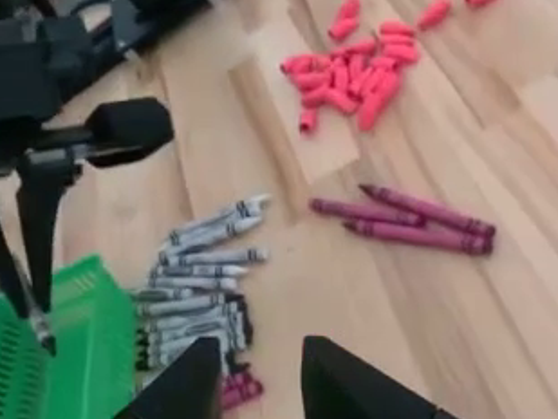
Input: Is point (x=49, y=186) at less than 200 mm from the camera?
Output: No.
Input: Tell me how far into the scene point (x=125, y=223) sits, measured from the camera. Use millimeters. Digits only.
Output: 497
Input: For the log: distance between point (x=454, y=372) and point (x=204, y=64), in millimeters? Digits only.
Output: 382
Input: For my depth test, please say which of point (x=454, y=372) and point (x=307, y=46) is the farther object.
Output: point (x=307, y=46)
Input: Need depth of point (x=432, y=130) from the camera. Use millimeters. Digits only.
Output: 396
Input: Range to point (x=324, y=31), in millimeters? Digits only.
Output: 507
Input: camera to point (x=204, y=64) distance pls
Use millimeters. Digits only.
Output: 570
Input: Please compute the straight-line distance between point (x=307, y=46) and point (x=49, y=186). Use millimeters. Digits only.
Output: 285
